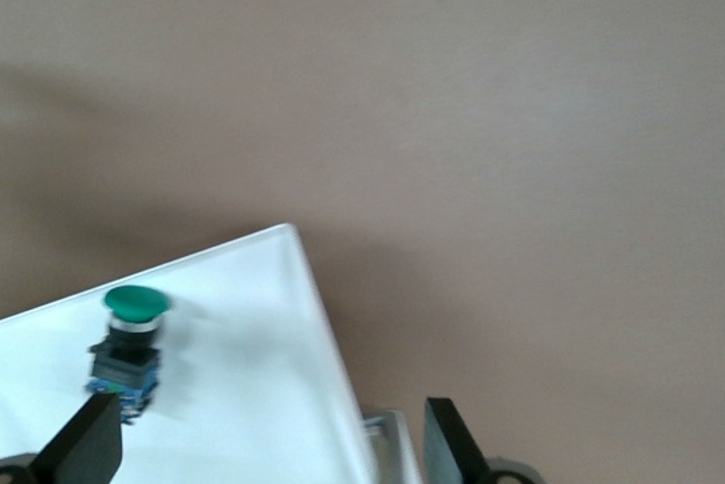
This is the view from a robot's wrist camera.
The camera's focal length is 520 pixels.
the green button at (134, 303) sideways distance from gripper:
Left by 9 centimeters.
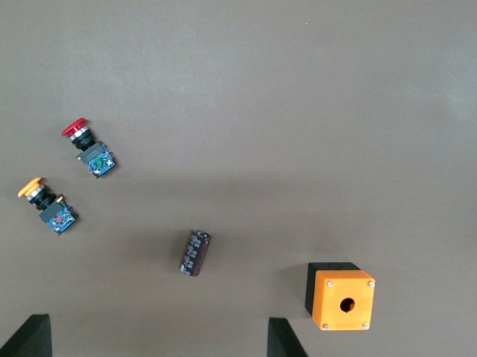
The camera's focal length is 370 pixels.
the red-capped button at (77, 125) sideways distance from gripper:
Left by 13 centimeters.
